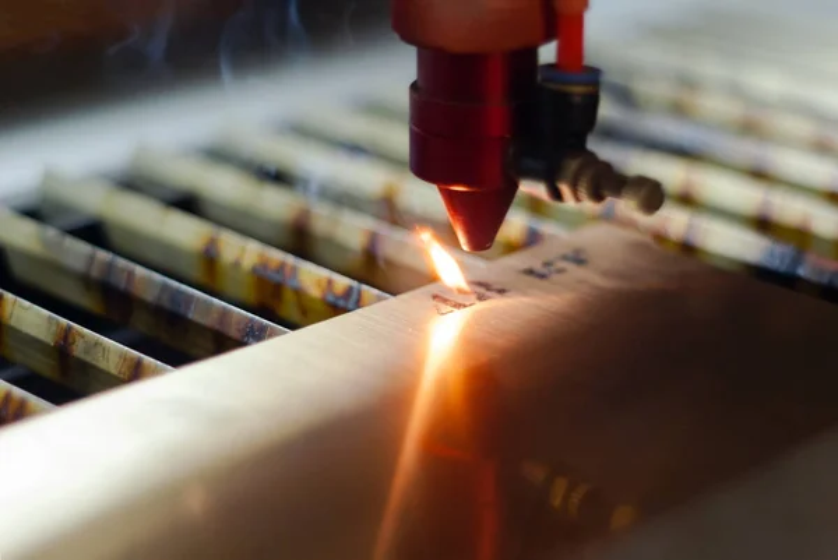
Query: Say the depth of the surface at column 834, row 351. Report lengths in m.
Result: I'd estimate 0.498 metres.
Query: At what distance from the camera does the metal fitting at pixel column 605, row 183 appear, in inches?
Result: It's about 16.8 inches away.
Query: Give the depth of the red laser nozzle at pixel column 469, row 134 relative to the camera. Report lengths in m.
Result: About 0.429 metres.
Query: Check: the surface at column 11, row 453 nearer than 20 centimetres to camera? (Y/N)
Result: N
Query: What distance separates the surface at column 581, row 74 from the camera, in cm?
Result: Looks like 42.7 centimetres.
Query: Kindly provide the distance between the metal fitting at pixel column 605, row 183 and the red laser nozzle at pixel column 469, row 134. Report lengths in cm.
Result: Looks like 3.1 centimetres.
